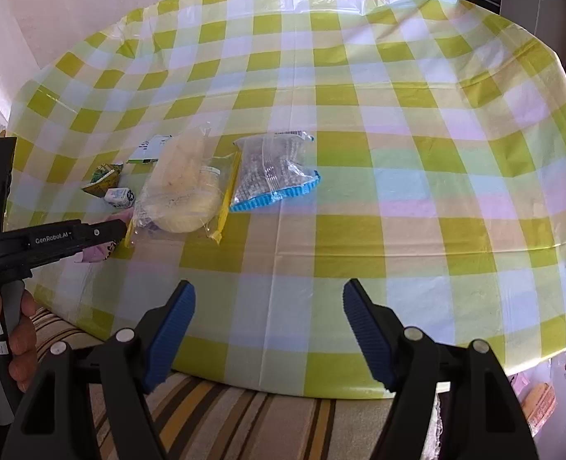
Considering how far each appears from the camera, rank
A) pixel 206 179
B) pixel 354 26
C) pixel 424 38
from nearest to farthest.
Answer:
pixel 206 179 < pixel 424 38 < pixel 354 26

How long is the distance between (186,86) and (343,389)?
46.7 centimetres

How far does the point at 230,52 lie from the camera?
1.244 ft

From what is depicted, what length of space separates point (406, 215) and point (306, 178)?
0.308ft

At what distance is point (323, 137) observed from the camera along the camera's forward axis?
26.1 centimetres

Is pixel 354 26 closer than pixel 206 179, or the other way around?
pixel 206 179

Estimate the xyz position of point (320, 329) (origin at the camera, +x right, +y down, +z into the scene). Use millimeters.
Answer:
(27, 70, 167)

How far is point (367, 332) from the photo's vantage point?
0.09 metres

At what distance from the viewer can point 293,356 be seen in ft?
0.52

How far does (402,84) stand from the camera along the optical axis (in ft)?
0.95

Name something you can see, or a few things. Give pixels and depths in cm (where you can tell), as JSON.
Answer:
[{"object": "clear bin", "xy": [551, 394]}, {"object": "blue-edged clear bag", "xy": [271, 175]}, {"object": "striped cushion", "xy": [250, 422], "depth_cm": 12.3}, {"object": "pastry bags", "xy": [184, 192], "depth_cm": 17.5}]

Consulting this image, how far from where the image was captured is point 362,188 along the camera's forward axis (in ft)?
0.73

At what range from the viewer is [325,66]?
0.34 m

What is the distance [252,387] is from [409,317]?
0.399 feet

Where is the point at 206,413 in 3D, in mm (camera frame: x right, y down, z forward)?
(-47, 118, 126)

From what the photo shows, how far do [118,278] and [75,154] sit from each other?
29.9 centimetres

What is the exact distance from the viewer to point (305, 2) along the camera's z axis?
0.35 meters

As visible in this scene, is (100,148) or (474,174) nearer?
(474,174)
